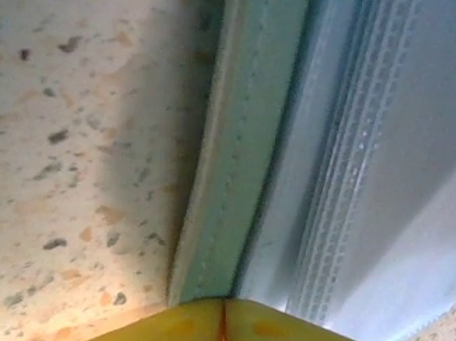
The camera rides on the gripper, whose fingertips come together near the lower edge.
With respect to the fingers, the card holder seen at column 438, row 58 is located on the right.
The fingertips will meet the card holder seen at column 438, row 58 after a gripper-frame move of 1.2 inches to the right, 1.8 inches up and 0.2 inches forward.
